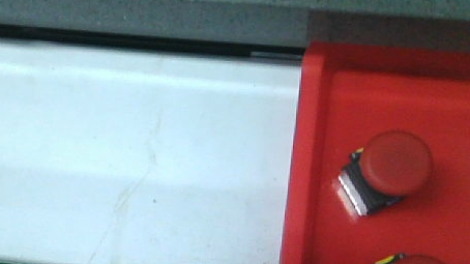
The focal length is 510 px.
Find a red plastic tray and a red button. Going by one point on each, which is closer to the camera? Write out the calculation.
Red plastic tray: at (362, 91), depth ≈ 36.1 cm
Red button: at (397, 160), depth ≈ 28.0 cm
Depths: 28.0 < 36.1
Closer: red button
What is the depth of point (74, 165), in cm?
38.0
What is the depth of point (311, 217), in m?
0.333
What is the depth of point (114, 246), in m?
0.363
